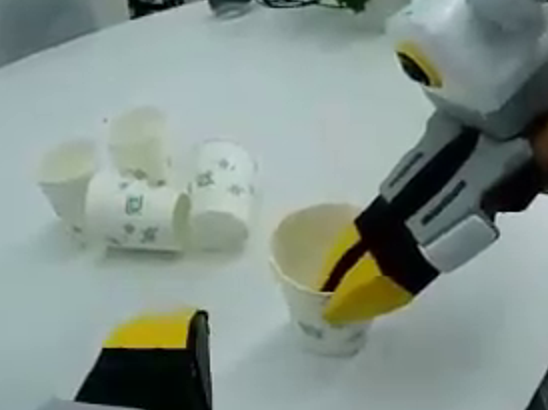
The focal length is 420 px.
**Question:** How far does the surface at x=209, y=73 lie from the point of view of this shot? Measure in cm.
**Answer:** Depth: 71.2 cm.

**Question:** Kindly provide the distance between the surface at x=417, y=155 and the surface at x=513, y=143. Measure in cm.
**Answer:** I'd say 6.6 cm.

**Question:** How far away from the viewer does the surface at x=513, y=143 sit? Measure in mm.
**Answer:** It's roughly 164 mm from the lens.

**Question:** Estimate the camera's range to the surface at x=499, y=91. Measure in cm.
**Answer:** Around 15.1 cm.

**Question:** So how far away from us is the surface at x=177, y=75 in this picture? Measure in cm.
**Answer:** Somewhere near 72.4 cm.

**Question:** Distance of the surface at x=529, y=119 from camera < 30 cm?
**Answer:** Yes

